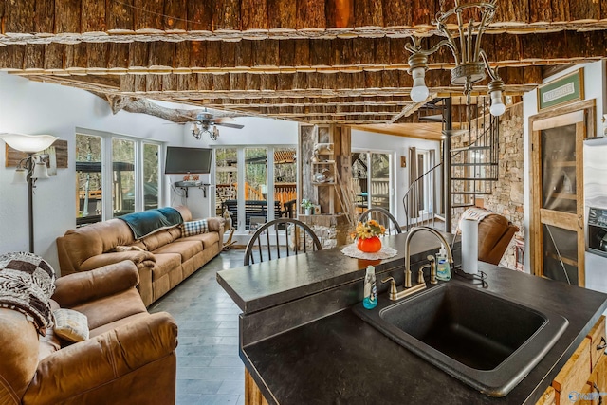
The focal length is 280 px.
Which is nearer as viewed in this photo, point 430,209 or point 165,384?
point 165,384

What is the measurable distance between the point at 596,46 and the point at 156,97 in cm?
392

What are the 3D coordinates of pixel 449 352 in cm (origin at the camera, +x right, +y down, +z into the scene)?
(73, 75, 141)

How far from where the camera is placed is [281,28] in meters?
1.53

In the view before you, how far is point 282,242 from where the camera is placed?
20.3 ft

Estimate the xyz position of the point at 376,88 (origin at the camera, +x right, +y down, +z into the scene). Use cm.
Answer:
(70, -109, 268)

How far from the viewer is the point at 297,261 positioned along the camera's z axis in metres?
1.57

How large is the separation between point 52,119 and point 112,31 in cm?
255

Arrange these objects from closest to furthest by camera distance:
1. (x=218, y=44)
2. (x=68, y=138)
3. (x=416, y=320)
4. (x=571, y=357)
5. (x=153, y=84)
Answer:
(x=571, y=357)
(x=416, y=320)
(x=218, y=44)
(x=153, y=84)
(x=68, y=138)

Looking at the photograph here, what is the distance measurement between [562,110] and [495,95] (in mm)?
1815

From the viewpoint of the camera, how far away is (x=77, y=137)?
3969mm

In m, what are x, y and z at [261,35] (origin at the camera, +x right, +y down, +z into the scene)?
(-0.25, -0.98, 1.64)

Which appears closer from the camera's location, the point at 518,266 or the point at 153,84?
the point at 153,84

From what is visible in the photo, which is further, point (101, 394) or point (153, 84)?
point (153, 84)

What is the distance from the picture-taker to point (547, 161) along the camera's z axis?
3.12 metres

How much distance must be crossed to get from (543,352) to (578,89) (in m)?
2.77

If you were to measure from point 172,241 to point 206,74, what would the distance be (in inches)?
124

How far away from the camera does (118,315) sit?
2.27 metres

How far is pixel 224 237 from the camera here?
20.6 ft

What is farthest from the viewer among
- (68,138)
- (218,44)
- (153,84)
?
(68,138)

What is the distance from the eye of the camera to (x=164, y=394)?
1.63m

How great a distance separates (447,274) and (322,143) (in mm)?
4045

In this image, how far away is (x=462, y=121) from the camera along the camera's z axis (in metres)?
5.17
